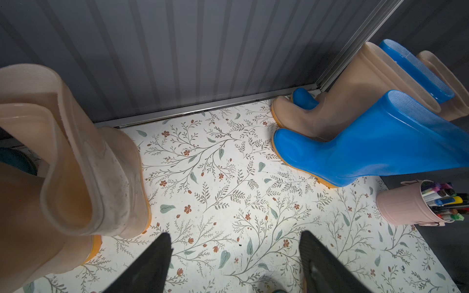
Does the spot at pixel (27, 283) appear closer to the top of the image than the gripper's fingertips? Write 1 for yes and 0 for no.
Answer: 0.
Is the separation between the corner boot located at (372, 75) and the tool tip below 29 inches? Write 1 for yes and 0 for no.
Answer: 1
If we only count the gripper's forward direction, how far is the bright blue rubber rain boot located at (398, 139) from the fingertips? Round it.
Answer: 19 centimeters.
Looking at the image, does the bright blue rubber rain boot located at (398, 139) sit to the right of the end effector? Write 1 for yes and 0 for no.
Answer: 1
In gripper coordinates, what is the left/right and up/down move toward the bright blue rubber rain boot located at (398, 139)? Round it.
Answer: Right 28 centimeters, down 3 centimeters.
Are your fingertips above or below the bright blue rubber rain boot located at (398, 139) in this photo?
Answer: Below.
